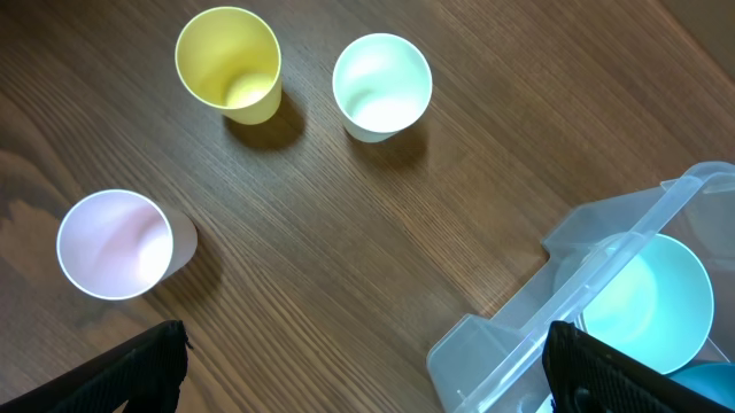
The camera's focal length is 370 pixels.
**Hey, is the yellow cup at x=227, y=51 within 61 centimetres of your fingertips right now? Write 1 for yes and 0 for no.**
1

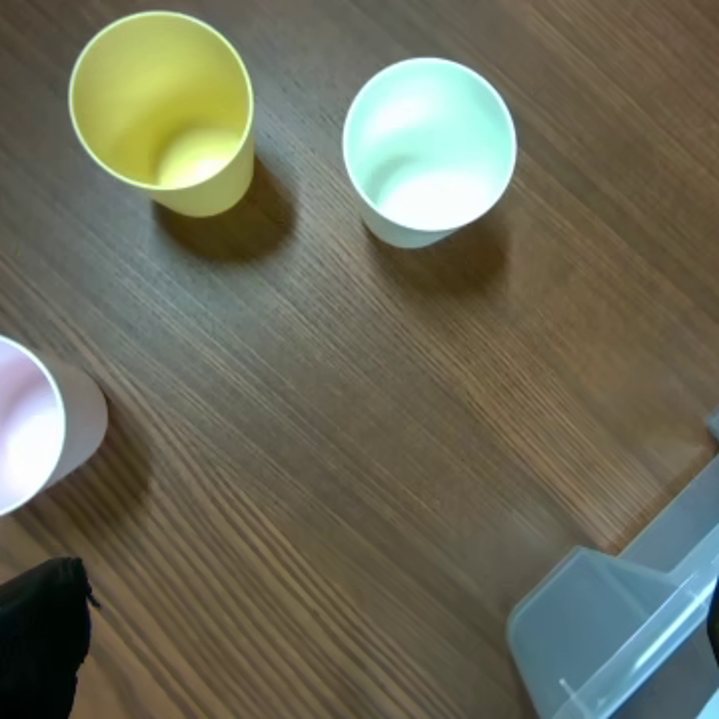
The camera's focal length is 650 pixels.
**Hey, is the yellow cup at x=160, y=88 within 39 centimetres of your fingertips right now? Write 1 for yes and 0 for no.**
1

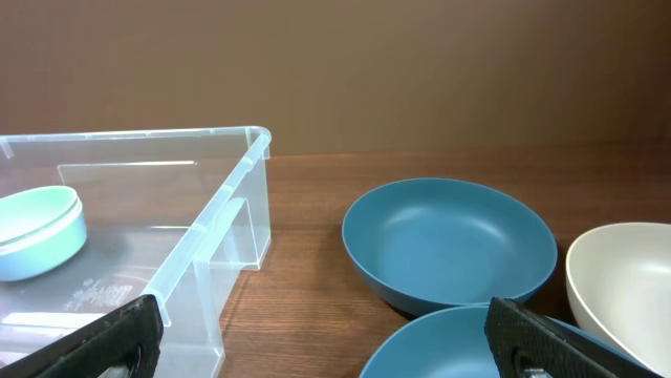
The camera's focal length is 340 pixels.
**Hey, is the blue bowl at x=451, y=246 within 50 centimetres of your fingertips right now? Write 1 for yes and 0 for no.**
1

